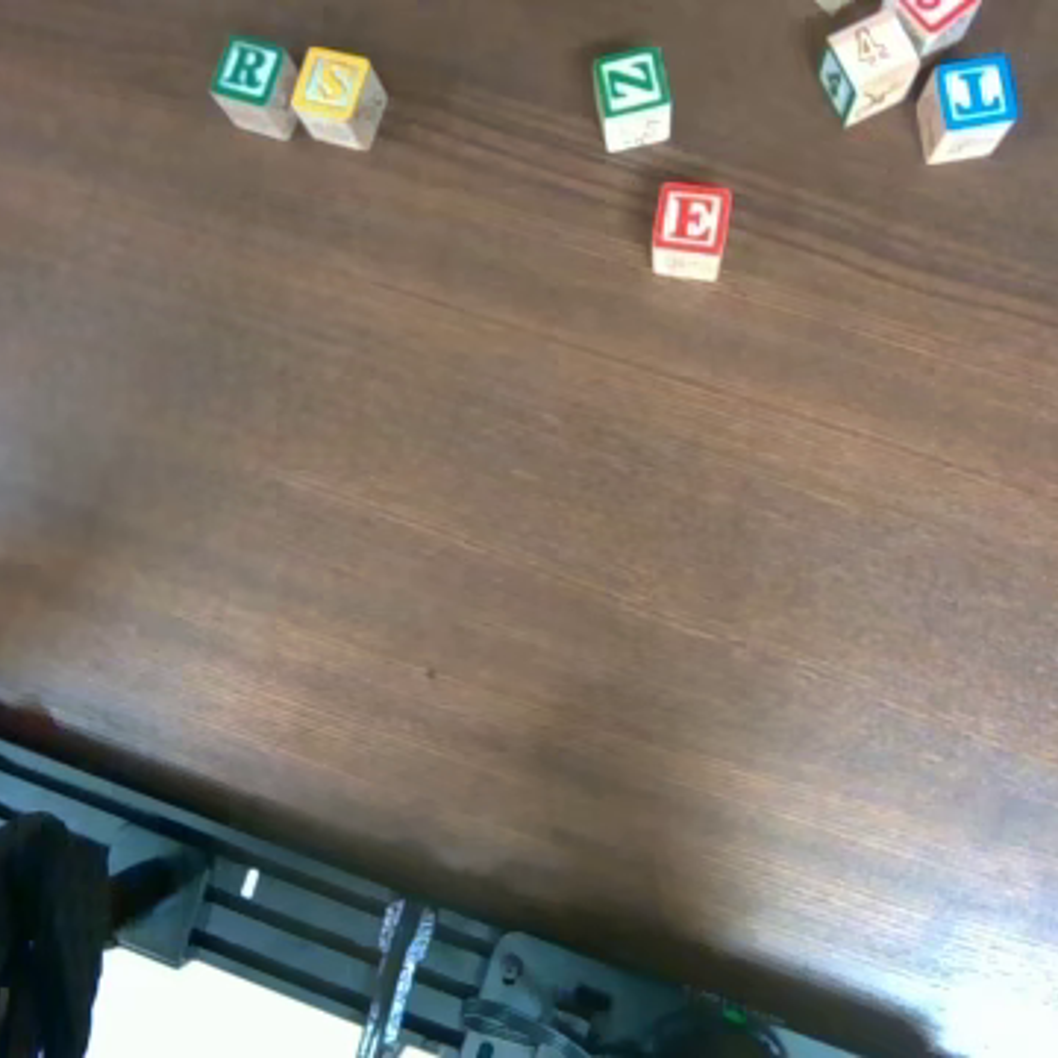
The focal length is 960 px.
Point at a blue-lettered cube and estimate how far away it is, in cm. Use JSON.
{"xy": [965, 107], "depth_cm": 40.5}
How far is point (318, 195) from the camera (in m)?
0.465
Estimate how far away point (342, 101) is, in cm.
43.7
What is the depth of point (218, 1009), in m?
0.423
